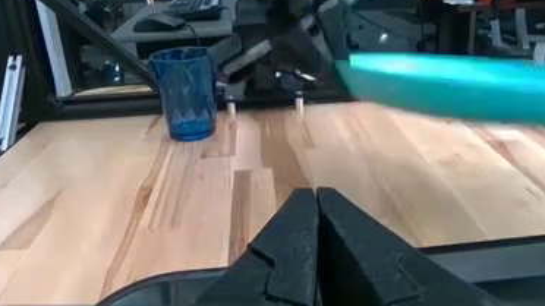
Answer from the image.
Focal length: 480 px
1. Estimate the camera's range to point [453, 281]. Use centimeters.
Approximately 7 cm.
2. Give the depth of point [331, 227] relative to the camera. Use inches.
Point [331, 227] sits about 3 in away.
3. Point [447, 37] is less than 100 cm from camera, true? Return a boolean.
false
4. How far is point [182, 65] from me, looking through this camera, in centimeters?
Its depth is about 61 cm.
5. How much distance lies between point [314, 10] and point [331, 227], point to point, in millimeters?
It's about 347 mm.
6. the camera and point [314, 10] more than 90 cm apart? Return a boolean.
false
